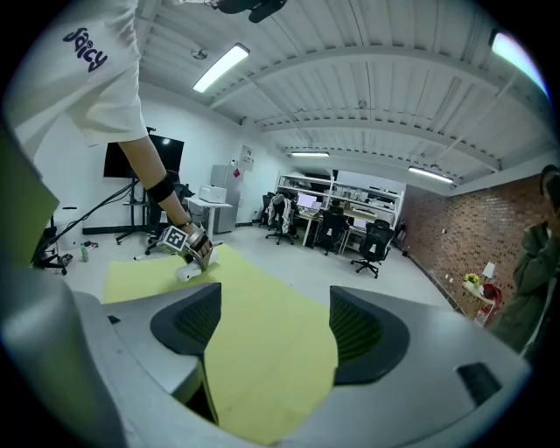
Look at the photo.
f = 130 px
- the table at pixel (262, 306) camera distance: 0.38 meters
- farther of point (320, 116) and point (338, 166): point (338, 166)
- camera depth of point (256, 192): 3.81 meters
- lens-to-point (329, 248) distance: 3.02 meters
